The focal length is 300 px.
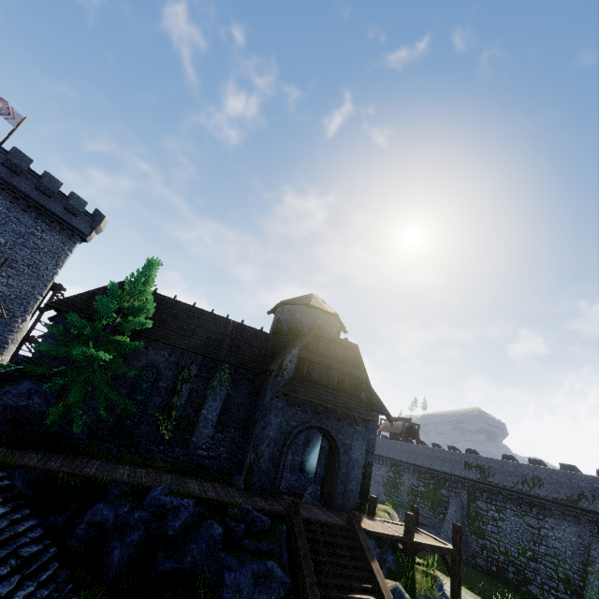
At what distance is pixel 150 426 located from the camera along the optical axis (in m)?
16.2

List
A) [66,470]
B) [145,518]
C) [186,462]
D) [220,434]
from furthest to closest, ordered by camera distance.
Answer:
[220,434] > [186,462] > [66,470] > [145,518]

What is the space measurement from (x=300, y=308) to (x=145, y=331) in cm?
1051

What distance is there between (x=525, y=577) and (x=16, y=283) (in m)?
51.6

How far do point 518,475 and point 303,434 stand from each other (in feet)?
74.1

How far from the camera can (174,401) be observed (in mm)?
16828

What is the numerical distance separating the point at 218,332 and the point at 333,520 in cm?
1210

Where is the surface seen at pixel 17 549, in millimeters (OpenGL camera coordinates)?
(-7129, -6325, -7566)

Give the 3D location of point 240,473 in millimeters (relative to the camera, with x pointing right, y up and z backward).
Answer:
(-3265, -9538, -16453)

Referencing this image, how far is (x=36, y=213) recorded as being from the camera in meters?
27.2

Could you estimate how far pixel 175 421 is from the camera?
1655 cm

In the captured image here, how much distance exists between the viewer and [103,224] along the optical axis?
104 feet

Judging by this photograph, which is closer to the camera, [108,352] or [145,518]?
[145,518]

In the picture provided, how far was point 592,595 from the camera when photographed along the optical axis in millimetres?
21312

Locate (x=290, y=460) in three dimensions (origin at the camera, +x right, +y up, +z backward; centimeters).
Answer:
(-70, -1259, -2348)

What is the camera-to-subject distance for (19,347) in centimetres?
2998

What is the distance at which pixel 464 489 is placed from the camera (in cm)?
3406

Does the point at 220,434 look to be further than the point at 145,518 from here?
Yes

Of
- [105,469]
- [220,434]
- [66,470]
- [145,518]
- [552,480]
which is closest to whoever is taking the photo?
[145,518]

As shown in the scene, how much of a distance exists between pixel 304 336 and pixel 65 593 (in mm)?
14041

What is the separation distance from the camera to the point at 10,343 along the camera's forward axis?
84.8 feet

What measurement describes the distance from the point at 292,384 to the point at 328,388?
7.61 ft

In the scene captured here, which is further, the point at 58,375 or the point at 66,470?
the point at 58,375
